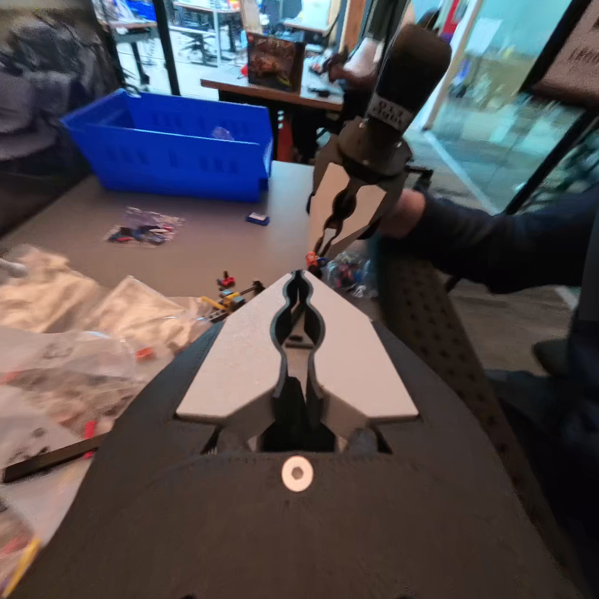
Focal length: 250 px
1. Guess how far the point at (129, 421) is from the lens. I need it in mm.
About 62 mm.
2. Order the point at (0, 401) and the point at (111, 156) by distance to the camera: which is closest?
The point at (0, 401).
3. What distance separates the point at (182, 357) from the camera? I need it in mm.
About 80 mm.
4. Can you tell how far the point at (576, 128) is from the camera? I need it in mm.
About 473 mm.
